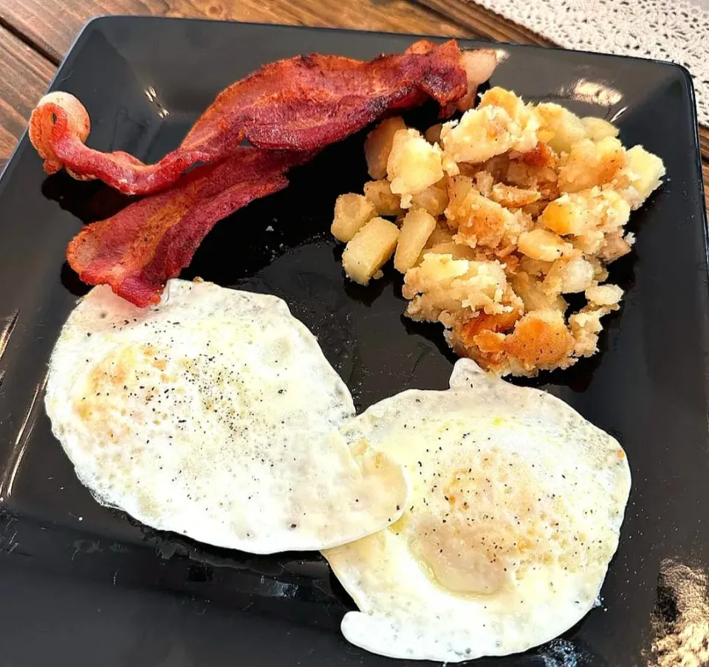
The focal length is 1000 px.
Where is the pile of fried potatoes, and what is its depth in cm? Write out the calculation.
Location: (500, 227)
Edge pixels: (334, 209), (633, 238)
Size in the image = √((633 - 334)² + (238 - 209)²) = 300 px
Physical size ≈ 10.7 cm
Depth = focal length × physical size / size in the image = 1000 × 10.7 / 300 = 35.7 cm
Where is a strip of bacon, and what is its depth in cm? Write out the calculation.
Location: (269, 110)
Edge pixels: (44, 158), (495, 62)
Size in the image = √((495 - 44)² + (158 - 62)²) = 461 px
Physical size ≈ 17.4 cm
Depth = focal length × physical size / size in the image = 1000 × 17.4 / 461 = 37.7 cm
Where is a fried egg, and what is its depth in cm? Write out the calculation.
Location: (216, 422)
Edge pixels: (60, 339), (396, 516)
Size in the image = √((396 - 60)² + (516 - 339)²) = 380 px
Physical size ≈ 12.8 cm
Depth = focal length × physical size / size in the image = 1000 × 12.8 / 380 = 33.7 cm
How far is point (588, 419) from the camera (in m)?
0.347
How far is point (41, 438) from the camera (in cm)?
34.8
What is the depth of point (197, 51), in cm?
42.5
